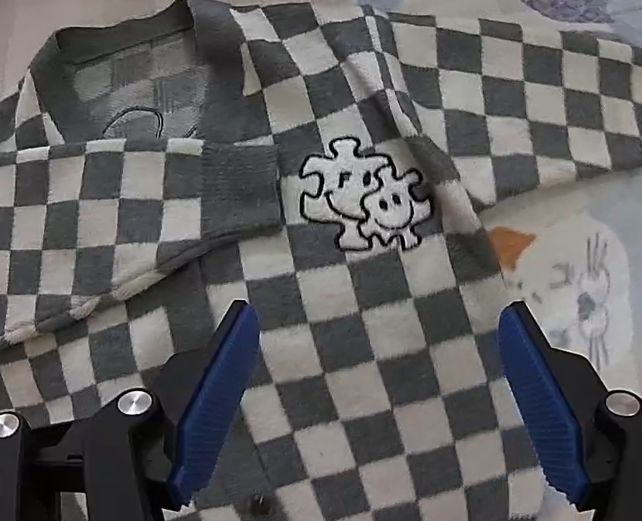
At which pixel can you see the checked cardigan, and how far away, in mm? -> column 346, row 278, 423 mm
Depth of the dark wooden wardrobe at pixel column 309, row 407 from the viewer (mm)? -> Not in view.
